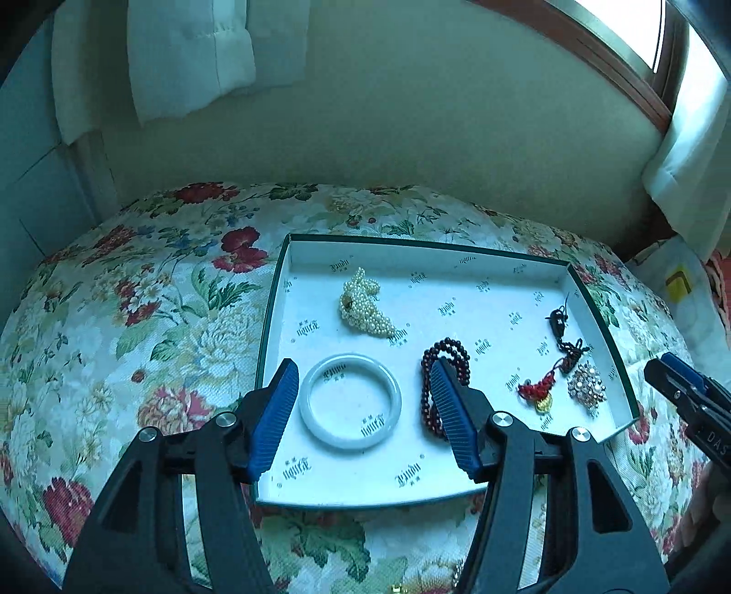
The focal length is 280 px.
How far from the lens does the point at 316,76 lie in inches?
12.50

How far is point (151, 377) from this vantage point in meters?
0.169

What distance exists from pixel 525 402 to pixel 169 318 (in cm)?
31.7

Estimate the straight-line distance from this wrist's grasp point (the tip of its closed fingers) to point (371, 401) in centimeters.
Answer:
7.0

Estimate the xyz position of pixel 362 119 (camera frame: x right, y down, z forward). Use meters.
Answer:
(-0.003, -0.270, 0.375)

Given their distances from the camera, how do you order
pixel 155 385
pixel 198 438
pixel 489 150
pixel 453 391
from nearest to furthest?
pixel 198 438 < pixel 453 391 < pixel 155 385 < pixel 489 150

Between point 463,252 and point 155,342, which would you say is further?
point 463,252

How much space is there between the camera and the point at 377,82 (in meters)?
0.331

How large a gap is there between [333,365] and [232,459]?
5.47 inches

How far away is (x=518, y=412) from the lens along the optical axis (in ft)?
0.627

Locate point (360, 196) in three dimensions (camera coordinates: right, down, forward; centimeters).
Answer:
(-0.6, -14.1, 38.6)

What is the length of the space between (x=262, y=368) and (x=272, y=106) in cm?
38.7

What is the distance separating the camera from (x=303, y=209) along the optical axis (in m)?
0.358

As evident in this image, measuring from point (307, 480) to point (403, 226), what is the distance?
28.4cm

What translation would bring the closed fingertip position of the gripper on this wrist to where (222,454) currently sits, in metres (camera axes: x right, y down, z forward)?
(-0.037, 0.007, -0.072)

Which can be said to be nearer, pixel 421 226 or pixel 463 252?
pixel 463 252

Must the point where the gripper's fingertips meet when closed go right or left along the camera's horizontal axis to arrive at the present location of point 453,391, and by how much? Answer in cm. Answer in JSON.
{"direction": "right", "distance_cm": 3.1}

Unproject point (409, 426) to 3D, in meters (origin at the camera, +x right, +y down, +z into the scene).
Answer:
(0.031, 0.091, 0.178)

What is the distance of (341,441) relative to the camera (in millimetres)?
161

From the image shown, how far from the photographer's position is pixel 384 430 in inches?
6.65

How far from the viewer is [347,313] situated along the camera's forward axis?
224 mm

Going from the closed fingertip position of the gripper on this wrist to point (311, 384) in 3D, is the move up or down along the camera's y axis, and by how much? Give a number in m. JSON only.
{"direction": "down", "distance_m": 0.027}

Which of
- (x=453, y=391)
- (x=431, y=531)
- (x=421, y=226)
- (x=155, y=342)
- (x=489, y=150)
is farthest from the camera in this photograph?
(x=489, y=150)

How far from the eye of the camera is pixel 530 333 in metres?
0.246

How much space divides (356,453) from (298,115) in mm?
437

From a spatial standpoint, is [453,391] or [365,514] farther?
[365,514]

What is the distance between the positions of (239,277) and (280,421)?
0.191m
